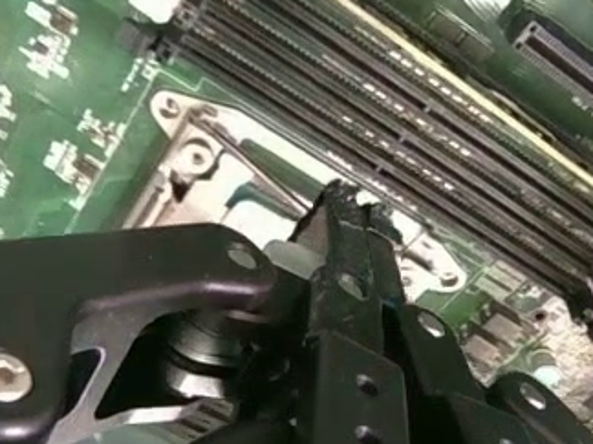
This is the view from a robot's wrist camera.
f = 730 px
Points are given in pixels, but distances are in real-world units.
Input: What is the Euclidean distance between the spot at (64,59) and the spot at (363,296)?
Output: As the crow flies, the spot at (64,59) to the spot at (363,296) is 111 mm.
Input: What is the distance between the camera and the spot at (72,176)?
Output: The depth of the spot at (72,176) is 206 mm.
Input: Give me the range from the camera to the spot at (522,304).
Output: The estimated depth of the spot at (522,304) from the camera is 218 mm.
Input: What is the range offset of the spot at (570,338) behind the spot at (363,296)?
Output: The spot at (570,338) is farther from the camera than the spot at (363,296) by 103 mm.
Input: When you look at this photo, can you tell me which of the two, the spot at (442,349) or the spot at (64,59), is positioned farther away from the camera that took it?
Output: Of the pair the spot at (442,349) and the spot at (64,59), the one farther out is the spot at (64,59).
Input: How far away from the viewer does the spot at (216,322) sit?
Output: The z-distance from the camera to the spot at (216,322) is 106 mm.
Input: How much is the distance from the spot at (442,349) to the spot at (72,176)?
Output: The actual distance between the spot at (442,349) and the spot at (72,176) is close to 129 mm.
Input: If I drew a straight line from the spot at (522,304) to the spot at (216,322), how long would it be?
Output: As the crow flies, the spot at (522,304) to the spot at (216,322) is 138 mm.
